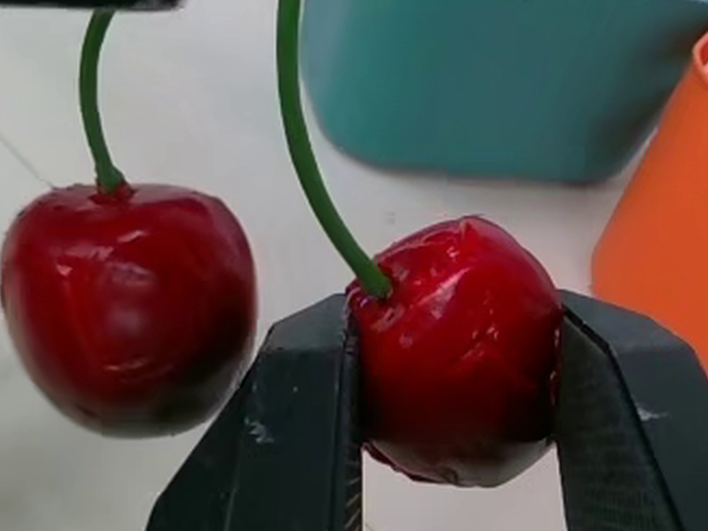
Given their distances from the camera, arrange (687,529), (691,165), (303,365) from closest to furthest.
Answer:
(687,529), (303,365), (691,165)

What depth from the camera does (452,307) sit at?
8.6cm

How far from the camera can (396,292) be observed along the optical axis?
0.090m

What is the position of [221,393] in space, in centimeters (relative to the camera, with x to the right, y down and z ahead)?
(-1.4, 1.3, 8.9)

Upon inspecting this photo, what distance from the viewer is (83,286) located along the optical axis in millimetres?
85

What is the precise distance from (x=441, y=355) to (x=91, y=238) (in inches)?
1.48

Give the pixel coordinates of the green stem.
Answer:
[305, 156]

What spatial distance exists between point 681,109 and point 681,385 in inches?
14.56

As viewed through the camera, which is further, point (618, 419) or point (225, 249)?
point (225, 249)

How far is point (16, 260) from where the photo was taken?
0.293 ft

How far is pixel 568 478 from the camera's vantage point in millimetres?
87

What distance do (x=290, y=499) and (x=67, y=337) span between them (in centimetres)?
3.4

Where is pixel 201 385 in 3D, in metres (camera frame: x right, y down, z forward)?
(-0.016, 0.012, 0.087)

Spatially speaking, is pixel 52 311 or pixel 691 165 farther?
pixel 691 165

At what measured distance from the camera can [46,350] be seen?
8.6cm

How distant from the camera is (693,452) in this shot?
64mm

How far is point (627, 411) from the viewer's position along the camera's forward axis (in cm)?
6.8

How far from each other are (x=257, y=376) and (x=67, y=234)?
2.6cm

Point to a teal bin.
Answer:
(551, 35)
